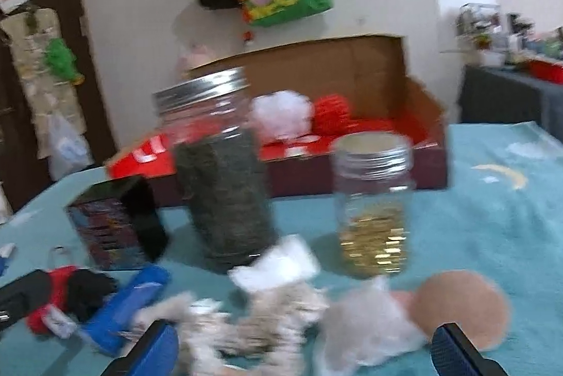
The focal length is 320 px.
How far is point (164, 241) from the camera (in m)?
0.25
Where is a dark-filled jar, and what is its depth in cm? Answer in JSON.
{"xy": [221, 170], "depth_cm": 17.7}
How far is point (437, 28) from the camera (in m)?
1.03
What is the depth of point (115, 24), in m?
1.20
